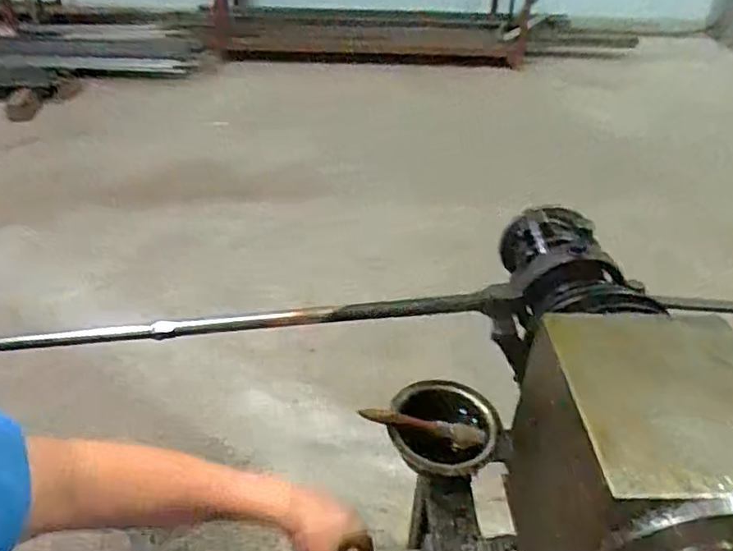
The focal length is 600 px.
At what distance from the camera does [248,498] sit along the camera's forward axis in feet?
1.736

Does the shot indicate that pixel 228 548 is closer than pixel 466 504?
No

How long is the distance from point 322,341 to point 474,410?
3.301 feet

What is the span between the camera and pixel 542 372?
0.564 meters

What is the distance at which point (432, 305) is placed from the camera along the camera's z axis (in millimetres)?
636

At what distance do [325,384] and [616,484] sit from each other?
1.434m

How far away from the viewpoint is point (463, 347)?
5.327ft

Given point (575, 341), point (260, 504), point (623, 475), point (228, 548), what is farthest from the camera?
point (228, 548)

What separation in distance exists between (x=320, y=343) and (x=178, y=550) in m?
0.635

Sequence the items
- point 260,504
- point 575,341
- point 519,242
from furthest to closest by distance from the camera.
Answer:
point 519,242
point 260,504
point 575,341

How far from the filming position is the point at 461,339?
160.7 cm

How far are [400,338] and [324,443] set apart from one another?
354 mm

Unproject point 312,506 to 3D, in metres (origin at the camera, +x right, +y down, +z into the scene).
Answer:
(-0.051, 0.217, 0.564)

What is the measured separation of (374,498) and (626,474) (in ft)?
4.154

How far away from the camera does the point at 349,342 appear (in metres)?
1.706

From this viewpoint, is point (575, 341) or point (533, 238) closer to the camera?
point (575, 341)

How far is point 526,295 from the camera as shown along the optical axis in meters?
0.629

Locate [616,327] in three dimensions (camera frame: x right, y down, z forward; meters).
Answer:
(0.199, 0.041, 0.480)

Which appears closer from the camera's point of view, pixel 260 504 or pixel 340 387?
pixel 260 504

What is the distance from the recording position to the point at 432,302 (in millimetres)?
630

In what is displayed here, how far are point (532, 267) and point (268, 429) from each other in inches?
46.14

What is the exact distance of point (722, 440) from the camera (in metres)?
0.404

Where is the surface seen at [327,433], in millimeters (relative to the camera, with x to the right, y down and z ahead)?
(-109, 437, 1656)
